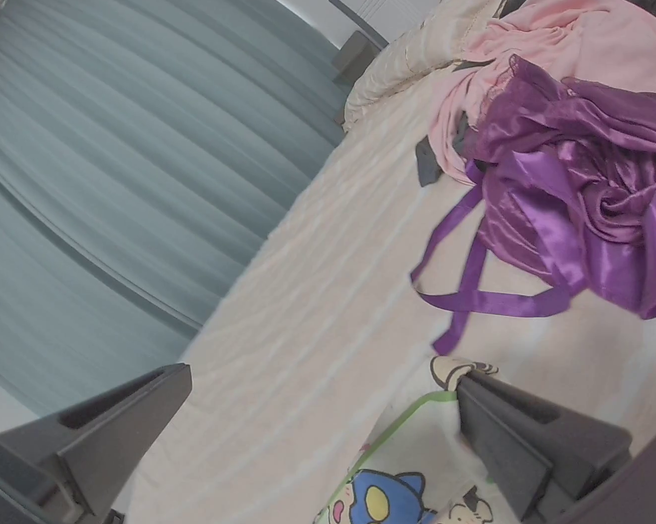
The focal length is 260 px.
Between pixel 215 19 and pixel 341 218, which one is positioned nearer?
pixel 341 218

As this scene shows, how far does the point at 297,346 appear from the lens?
394 mm

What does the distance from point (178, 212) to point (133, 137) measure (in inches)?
17.65

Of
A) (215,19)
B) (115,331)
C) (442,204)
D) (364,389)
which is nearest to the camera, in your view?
(364,389)

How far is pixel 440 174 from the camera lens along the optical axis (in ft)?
1.125

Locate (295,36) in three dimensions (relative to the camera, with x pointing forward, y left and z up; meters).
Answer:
(1.108, 0.153, 1.247)

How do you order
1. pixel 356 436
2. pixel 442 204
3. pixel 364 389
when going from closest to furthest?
pixel 356 436 → pixel 364 389 → pixel 442 204

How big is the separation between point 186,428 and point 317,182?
0.842 m

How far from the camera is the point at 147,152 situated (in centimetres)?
99.3

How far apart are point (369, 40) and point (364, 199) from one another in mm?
1039

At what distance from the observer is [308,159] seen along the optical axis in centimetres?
125.6

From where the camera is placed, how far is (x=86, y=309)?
1.067 metres

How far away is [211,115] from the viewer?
1.048m

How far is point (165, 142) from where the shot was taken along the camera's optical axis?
39.80 inches

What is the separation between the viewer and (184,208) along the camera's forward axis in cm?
112.7

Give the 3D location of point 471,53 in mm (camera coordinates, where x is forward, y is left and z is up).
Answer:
(252, -197, 264)

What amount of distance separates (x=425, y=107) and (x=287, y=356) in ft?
1.859

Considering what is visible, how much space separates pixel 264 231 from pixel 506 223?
1.201m

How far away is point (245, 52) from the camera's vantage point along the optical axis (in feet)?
3.419

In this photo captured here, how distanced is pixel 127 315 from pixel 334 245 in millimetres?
1321

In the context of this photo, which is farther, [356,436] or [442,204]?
[442,204]

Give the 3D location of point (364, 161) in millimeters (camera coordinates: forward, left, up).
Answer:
(622, -96, 252)
